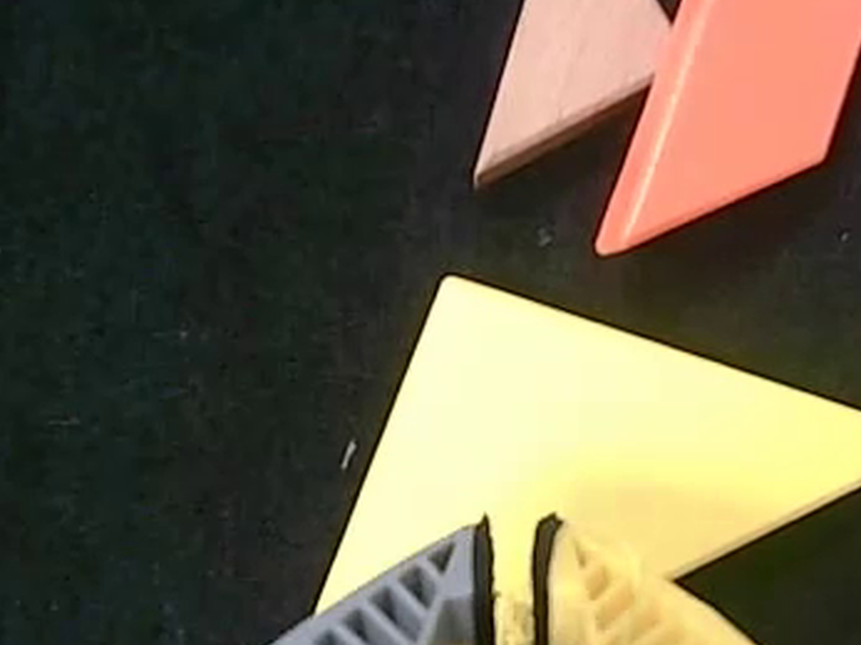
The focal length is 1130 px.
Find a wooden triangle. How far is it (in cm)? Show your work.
Position in the image: (571, 28)
Edges: (519, 19), (662, 61)
Size in pixels = sqrt((662 - 519)**2 + (61 - 19)**2) = 149 px
Actual size ~ 2.1 cm
Distance = focal length * actual size / size in pixels = 1130 * 2.1 / 149 = 15.9 cm
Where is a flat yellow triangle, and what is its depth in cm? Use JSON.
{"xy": [601, 440], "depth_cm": 14.0}
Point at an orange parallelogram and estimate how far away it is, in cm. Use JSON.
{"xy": [762, 43], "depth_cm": 14.9}
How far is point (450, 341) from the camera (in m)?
0.149
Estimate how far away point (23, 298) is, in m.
0.155
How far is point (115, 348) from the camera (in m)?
0.154
